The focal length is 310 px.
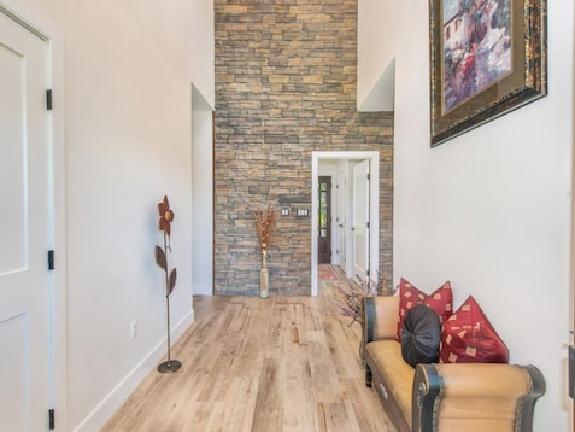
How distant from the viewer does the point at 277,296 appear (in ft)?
15.3

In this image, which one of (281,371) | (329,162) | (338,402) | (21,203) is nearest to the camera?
(21,203)

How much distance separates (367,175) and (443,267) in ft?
9.60

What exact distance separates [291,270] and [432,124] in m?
3.11

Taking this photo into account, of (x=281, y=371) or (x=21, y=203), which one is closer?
(x=21, y=203)

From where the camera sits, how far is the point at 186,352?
2909 millimetres

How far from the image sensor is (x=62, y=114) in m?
1.62

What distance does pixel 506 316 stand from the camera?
1.43 metres

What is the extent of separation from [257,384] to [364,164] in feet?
11.6

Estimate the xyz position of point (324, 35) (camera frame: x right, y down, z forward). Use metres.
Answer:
(0.54, -2.61, 4.50)

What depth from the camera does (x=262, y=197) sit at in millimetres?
4637

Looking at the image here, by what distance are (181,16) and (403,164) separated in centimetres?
270

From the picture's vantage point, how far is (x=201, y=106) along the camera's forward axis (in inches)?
172

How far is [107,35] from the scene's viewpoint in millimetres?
2006

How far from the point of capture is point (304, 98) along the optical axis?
455cm

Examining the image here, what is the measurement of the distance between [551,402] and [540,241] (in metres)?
0.62

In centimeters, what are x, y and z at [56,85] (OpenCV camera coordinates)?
(-116, -66, 158)

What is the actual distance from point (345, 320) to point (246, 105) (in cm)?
324

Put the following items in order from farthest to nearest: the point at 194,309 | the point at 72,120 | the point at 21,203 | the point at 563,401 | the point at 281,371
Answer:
the point at 194,309, the point at 281,371, the point at 72,120, the point at 21,203, the point at 563,401

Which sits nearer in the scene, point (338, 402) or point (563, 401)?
point (563, 401)

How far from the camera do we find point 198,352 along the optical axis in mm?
2910

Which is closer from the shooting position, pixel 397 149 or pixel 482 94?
pixel 482 94

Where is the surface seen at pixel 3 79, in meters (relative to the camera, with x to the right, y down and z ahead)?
(-1.19, -0.58, 1.32)
